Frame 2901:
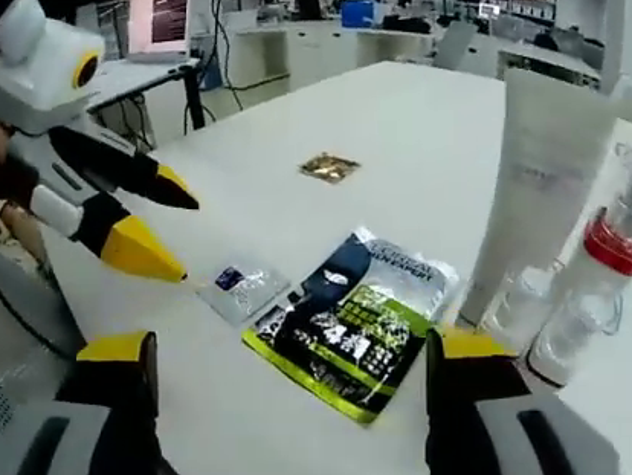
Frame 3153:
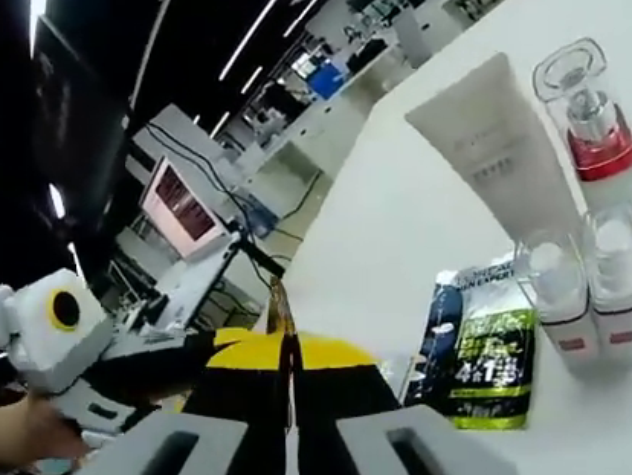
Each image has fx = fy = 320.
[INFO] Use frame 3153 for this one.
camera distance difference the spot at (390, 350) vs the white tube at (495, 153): 18.8 cm
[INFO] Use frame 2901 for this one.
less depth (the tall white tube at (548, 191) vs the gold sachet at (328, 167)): The tall white tube
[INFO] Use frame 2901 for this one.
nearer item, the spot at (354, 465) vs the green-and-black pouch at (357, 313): The spot at (354, 465)
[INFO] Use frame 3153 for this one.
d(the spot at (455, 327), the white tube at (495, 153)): 18.6 cm
